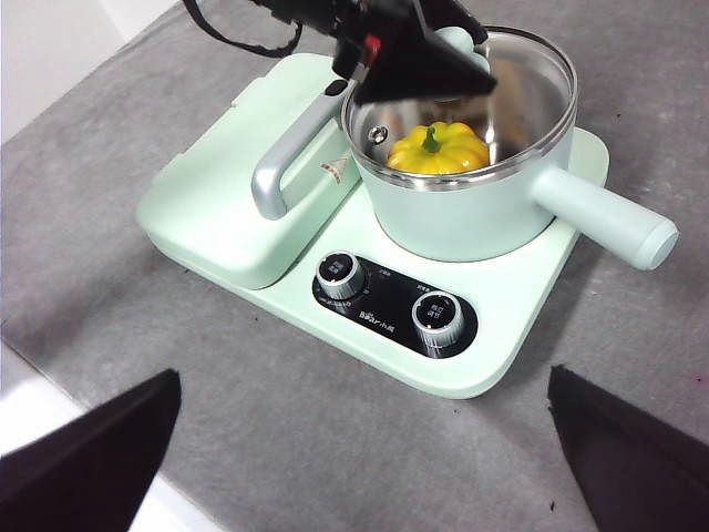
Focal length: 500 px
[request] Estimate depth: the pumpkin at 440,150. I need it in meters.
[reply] 0.370 m
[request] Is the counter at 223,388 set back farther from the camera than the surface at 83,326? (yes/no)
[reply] No
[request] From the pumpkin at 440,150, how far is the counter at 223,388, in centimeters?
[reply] 26.3 cm
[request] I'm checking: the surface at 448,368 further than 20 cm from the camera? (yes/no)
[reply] Yes
